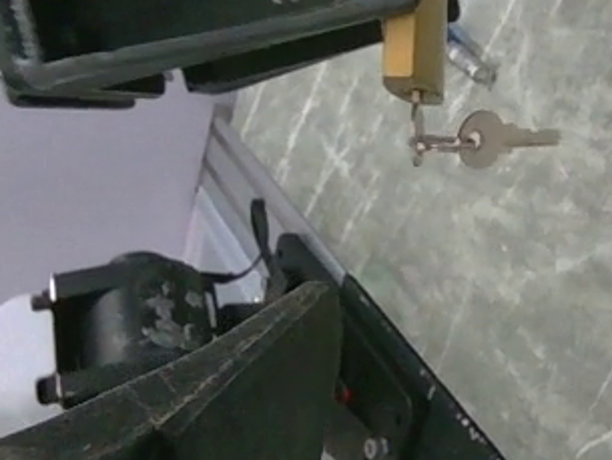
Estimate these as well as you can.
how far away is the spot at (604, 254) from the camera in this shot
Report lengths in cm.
32.7 centimeters

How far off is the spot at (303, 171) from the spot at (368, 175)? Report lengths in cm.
9.0 centimeters

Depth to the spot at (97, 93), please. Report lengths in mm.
219 millimeters

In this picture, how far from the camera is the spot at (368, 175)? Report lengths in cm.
51.5 centimeters

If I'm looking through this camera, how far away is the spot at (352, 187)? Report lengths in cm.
53.3 centimeters

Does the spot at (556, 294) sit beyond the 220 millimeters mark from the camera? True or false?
True

